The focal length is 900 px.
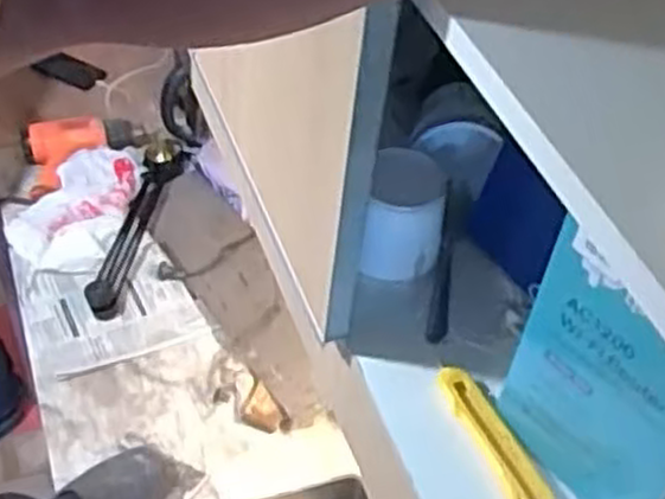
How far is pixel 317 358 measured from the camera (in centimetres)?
142.9

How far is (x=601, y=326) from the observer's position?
544 mm

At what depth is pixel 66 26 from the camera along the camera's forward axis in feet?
0.924

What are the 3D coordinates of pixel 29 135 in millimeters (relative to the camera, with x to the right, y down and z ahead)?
(-611, -227, 1827)

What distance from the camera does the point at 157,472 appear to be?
4.458ft

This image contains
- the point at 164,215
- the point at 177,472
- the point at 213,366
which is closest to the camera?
the point at 177,472

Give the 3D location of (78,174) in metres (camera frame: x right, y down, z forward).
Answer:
(-0.493, -0.144, 1.759)

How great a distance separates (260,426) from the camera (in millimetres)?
1451

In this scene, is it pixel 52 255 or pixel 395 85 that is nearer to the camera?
pixel 395 85

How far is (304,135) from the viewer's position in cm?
145.4

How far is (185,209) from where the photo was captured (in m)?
1.739

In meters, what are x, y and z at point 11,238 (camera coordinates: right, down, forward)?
(-0.595, -0.019, 1.670)

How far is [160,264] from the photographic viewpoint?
5.487 ft

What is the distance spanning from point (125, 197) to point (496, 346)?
1183 mm

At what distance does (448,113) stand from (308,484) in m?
0.818

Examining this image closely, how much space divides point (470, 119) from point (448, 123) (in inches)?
0.72

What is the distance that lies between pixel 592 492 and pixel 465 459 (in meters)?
0.093

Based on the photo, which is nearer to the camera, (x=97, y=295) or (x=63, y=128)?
(x=97, y=295)

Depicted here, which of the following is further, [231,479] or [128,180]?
[128,180]

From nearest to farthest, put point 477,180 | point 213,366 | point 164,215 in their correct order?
point 477,180
point 213,366
point 164,215

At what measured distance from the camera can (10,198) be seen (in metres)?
1.738

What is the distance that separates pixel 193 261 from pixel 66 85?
24.99 inches

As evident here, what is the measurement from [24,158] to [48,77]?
0.270 m
